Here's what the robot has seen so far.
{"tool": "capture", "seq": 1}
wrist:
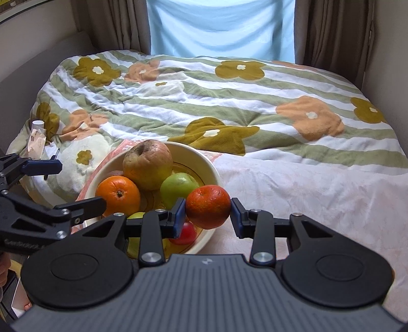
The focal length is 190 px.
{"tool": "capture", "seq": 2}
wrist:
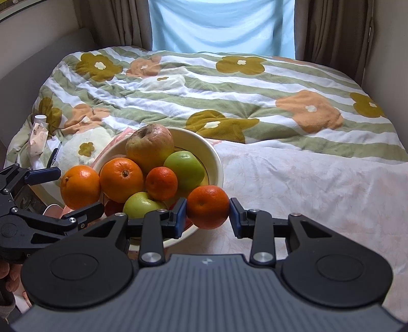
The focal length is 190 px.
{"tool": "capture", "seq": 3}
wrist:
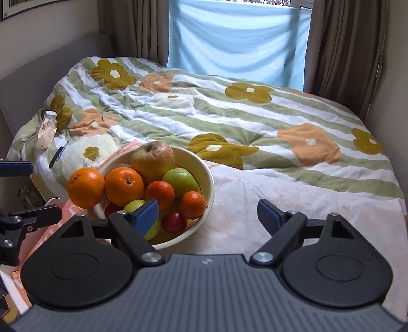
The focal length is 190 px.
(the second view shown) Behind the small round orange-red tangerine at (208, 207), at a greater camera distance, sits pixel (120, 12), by 88 cm.
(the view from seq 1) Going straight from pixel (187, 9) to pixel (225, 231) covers 147 cm.
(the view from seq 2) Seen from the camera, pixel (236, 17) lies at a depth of 110 cm.
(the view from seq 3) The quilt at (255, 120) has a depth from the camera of 81 cm.
